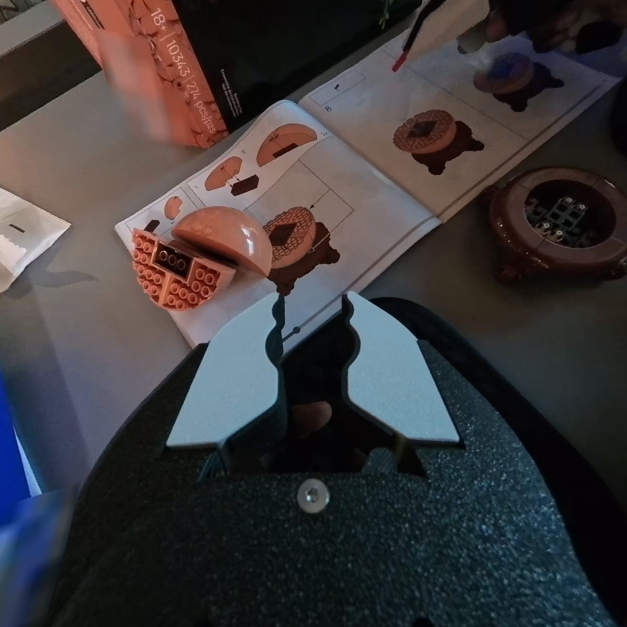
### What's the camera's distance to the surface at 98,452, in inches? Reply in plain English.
From where the picture was taken, the surface at 98,452 is about 6.6 in away.

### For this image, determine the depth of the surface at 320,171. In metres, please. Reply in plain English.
Seen from the camera, the surface at 320,171 lies at a depth of 0.205 m.

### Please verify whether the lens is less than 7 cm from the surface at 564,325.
no

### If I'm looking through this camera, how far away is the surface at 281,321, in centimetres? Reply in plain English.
The surface at 281,321 sits 12.6 cm from the camera.

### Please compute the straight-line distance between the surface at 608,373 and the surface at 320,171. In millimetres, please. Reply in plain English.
Measured point to point, the surface at 608,373 and the surface at 320,171 are 227 mm apart.

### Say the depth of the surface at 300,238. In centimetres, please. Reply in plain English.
From the lens, the surface at 300,238 is about 19.8 cm away.

